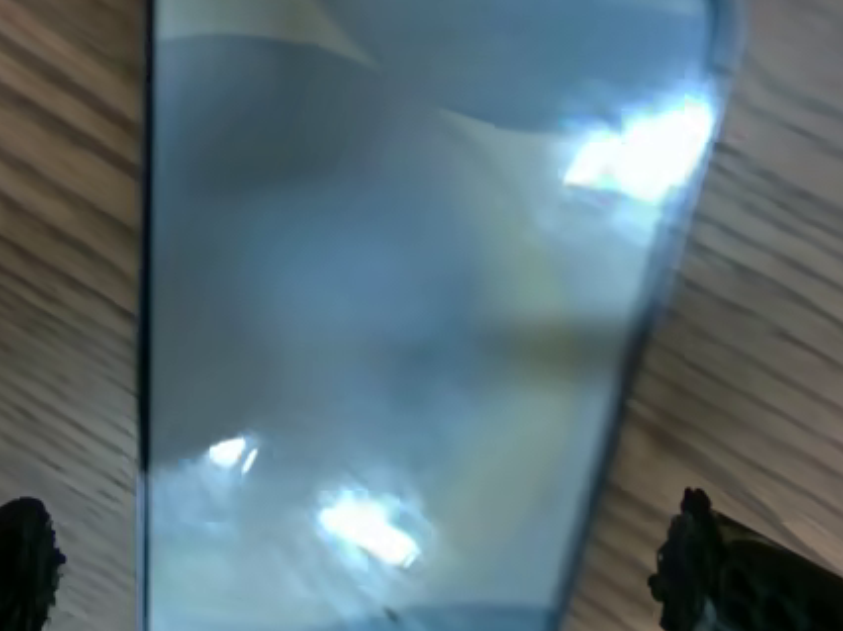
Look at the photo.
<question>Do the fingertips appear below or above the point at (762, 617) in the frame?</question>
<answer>Above.</answer>
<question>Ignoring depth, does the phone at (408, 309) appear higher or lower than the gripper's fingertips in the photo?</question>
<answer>Higher.</answer>
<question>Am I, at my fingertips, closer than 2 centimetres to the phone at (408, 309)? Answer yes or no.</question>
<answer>No.</answer>
